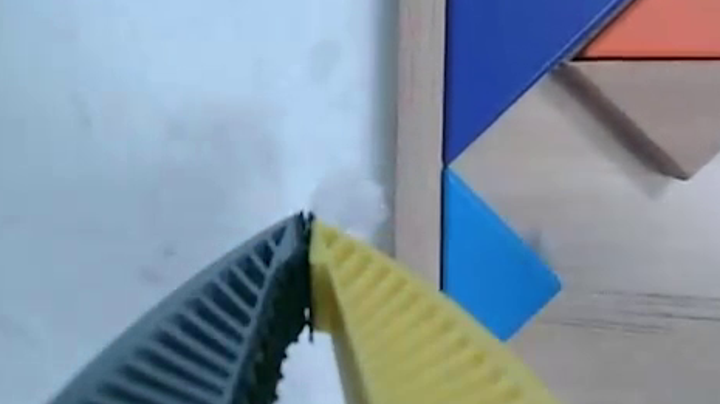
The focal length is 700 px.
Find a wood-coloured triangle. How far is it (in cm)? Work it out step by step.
Position in the image: (682, 109)
Edge pixels: (686, 61), (686, 177)
Apparent span = 177 - 61 = 116 px
Real span ≈ 2.4 cm
Depth = focal length × real span / apparent span = 700 × 2.4 / 116 = 14.5 cm
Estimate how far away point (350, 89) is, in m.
0.157
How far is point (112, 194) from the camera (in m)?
0.162
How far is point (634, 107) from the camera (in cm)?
14.5
